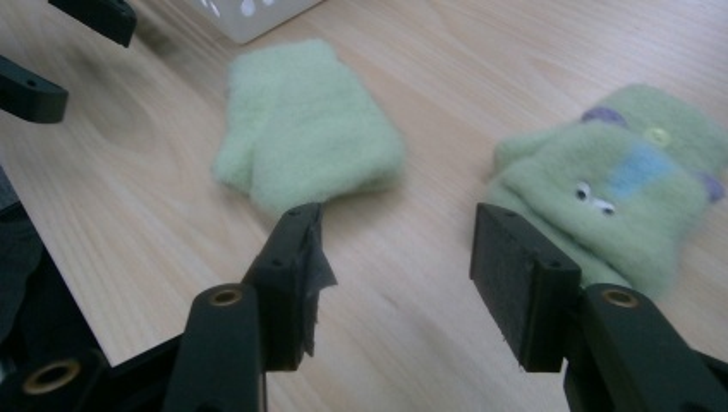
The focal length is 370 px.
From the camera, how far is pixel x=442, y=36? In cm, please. Around 22.9 cm
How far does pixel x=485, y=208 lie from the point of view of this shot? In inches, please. Around 3.8 in
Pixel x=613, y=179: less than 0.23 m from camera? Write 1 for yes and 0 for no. 1
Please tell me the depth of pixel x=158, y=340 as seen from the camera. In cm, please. Around 14.7 cm
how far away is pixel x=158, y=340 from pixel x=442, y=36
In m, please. Around 0.219 m
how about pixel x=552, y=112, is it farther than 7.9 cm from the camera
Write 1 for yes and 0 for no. 1
